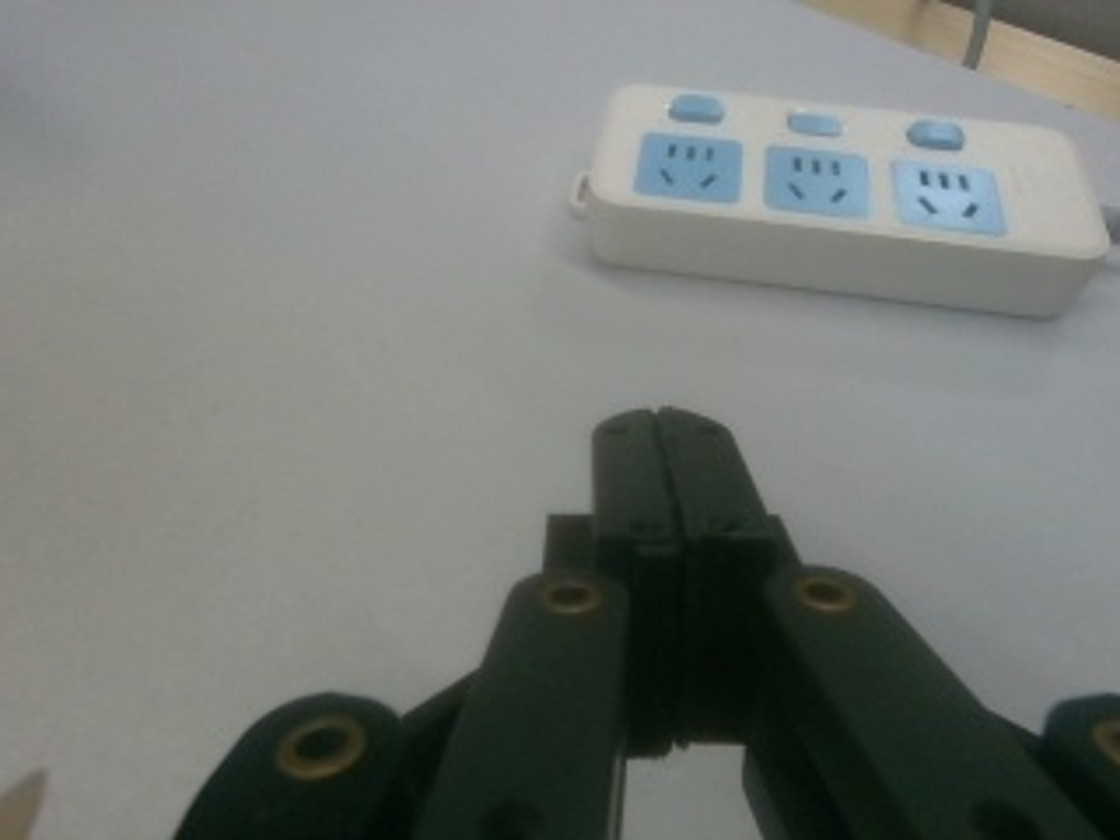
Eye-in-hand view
The maximum extent of the power strip is roughly 16.3 centimetres.
